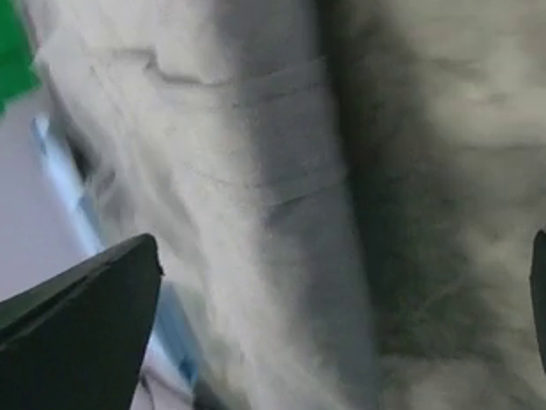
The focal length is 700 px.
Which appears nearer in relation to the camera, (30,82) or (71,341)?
(71,341)

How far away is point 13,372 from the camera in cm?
9.5

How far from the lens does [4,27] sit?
0.592m

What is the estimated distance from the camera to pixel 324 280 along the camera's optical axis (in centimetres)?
17.4

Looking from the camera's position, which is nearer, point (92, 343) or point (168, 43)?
point (92, 343)

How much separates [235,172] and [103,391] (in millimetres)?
60

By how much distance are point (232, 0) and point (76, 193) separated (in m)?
0.528

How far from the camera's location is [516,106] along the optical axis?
5.16 inches

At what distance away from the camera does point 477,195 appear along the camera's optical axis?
0.513 ft

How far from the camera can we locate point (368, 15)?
16.2 centimetres

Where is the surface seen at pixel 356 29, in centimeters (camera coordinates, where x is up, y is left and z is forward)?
(4.4, -2.1, 17.0)

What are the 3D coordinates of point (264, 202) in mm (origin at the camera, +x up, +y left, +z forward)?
(1, 2, 165)

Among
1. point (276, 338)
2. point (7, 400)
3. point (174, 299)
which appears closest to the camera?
point (7, 400)

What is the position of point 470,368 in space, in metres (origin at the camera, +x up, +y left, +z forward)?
(-0.047, -0.057, 0.198)

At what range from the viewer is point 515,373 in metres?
0.178

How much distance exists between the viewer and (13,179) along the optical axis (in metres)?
0.830

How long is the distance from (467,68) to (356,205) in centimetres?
8.4

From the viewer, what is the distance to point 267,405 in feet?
0.726

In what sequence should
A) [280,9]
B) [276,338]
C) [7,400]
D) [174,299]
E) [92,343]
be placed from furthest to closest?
[174,299]
[276,338]
[280,9]
[92,343]
[7,400]

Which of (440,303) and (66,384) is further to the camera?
(440,303)

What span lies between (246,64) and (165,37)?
1.00 inches

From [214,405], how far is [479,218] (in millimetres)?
550

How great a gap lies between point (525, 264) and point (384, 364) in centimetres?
11.7
